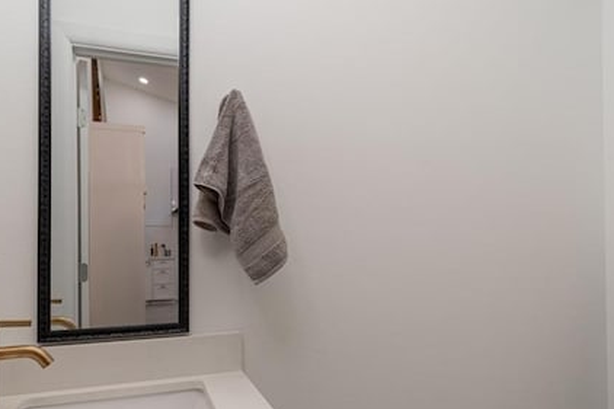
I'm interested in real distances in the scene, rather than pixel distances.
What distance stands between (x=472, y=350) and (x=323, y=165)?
0.82m

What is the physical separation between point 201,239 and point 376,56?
80cm

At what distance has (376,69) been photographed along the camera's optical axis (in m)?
1.33

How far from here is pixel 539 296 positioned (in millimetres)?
1501

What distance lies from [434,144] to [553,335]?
0.86 metres

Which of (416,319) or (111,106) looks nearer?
(111,106)

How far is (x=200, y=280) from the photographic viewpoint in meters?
1.07

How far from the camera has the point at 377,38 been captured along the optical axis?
134 centimetres

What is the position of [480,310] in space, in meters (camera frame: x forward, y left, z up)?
(1.40, -0.60, -0.38)

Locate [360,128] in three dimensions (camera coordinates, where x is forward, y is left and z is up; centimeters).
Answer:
(129, -16, 23)

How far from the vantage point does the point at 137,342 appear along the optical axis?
966 mm

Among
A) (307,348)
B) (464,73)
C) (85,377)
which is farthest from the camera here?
(464,73)

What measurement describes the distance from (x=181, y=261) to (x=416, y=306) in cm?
77

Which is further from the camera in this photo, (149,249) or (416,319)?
(416,319)

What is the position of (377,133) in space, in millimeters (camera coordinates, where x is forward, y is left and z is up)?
(1307, -220, 220)

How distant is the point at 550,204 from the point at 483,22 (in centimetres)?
71

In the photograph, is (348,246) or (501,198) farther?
(501,198)

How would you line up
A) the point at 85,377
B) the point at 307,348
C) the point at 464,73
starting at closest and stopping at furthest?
the point at 85,377 < the point at 307,348 < the point at 464,73

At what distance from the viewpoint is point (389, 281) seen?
1.28 m

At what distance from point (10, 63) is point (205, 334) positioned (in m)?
0.82

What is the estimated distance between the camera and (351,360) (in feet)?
3.97

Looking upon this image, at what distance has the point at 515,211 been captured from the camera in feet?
4.89

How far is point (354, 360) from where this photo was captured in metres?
1.21
